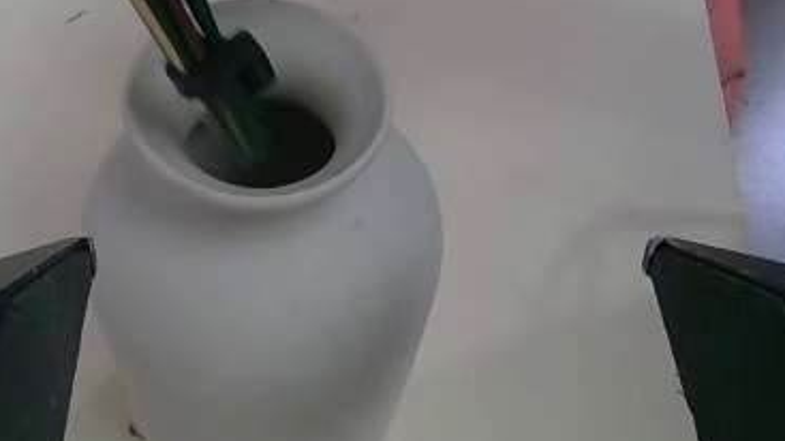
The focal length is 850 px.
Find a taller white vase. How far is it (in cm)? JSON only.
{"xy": [259, 313], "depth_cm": 15.2}
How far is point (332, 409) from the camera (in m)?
0.175
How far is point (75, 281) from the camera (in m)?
0.098
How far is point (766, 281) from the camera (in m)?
0.081
